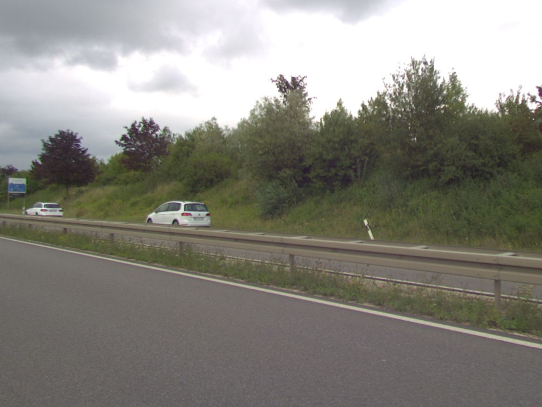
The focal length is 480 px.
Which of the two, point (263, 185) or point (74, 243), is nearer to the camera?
point (74, 243)

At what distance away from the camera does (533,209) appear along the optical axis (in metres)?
19.1

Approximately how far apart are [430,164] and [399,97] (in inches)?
172

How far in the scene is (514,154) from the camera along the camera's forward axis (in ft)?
74.5

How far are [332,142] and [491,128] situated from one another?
1023 cm

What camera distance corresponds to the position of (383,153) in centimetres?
3129

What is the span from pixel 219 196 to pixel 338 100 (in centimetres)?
1269

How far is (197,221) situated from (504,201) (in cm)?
1409

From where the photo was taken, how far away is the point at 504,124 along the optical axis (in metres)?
21.6

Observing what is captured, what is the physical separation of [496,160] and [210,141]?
96.2 ft

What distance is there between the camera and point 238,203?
36.4 metres

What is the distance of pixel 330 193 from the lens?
3064 centimetres

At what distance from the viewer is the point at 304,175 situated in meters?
33.5

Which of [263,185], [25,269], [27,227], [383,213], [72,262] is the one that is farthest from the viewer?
[263,185]

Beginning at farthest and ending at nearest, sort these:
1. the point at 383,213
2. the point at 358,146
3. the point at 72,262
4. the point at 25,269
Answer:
the point at 358,146 → the point at 383,213 → the point at 72,262 → the point at 25,269

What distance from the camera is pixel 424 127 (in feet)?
80.8

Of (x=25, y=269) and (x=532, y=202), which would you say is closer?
(x=25, y=269)

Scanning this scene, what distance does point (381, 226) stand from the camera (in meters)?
23.9

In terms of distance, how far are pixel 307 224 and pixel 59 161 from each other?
49.3 meters

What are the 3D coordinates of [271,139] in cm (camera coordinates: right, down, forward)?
(11, -409, 3172)

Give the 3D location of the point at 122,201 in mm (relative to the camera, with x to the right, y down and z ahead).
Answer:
(-15162, -285, 52416)

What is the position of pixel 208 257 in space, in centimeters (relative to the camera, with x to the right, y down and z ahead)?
(-158, 133, 1273)

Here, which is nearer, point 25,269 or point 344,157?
point 25,269
